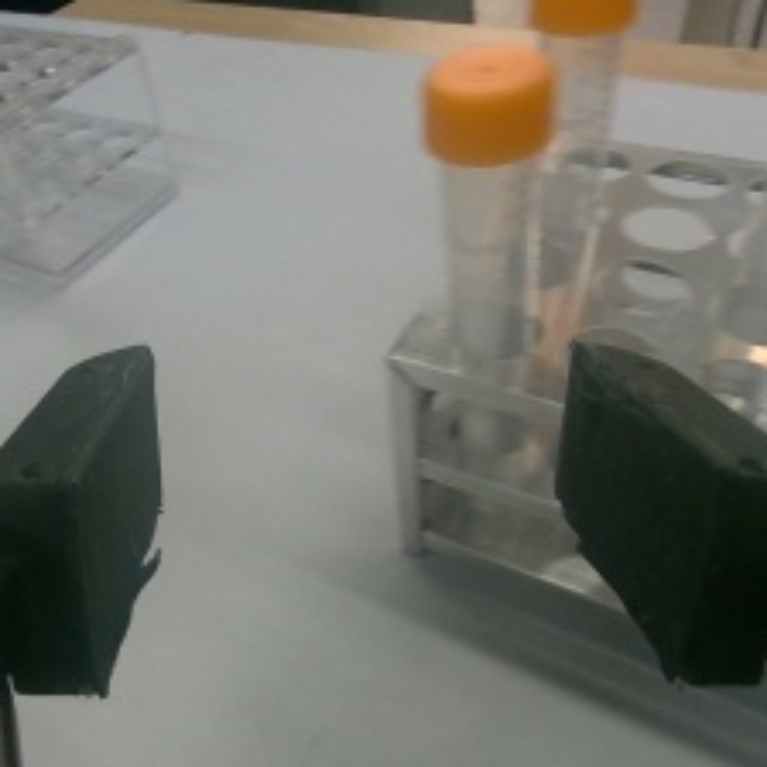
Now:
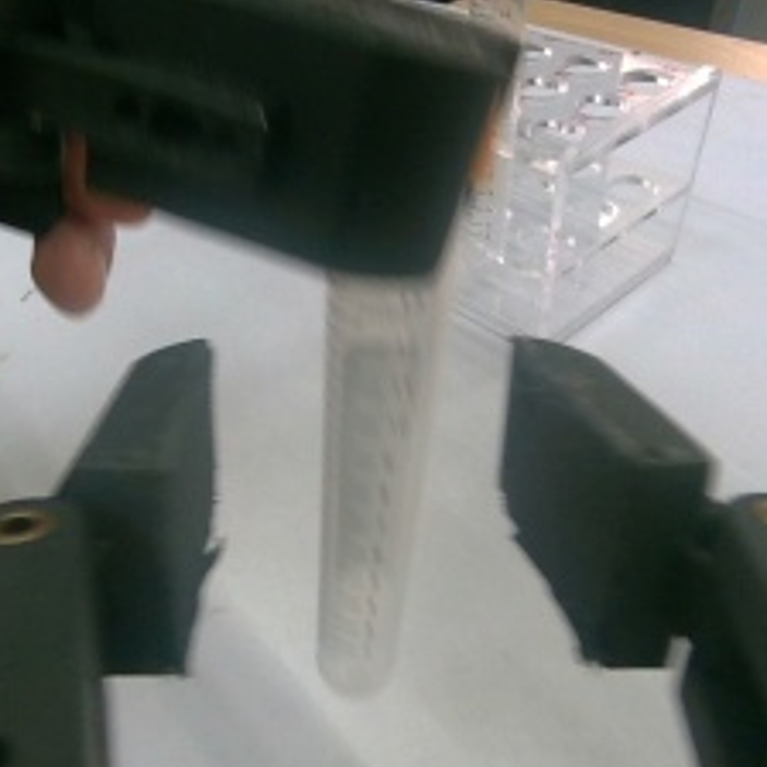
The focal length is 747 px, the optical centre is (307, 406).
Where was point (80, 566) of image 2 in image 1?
on the gripper
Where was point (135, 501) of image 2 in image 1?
on the gripper
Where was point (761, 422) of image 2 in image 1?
[214, 291]
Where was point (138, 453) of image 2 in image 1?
on the gripper
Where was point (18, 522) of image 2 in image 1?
on the gripper
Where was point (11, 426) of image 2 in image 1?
out of view
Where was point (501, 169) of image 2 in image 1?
out of view
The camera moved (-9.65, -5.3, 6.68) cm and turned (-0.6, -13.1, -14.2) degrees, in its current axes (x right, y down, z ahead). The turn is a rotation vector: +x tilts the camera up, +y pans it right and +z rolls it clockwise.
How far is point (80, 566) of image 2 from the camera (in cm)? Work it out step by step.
In image 1: it moves with the camera, so can't triangulate
Depth ≈ 6.8 cm
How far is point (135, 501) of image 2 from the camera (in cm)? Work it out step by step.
In image 1: it moves with the camera, so can't triangulate
Depth ≈ 7.8 cm
